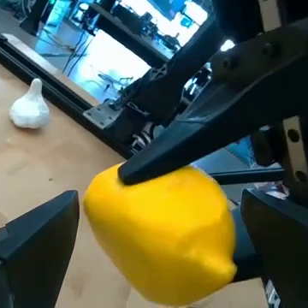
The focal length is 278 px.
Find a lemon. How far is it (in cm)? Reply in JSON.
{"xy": [162, 224], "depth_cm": 8.5}
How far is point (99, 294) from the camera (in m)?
0.275
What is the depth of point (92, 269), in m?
0.295
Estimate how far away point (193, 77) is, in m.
0.515
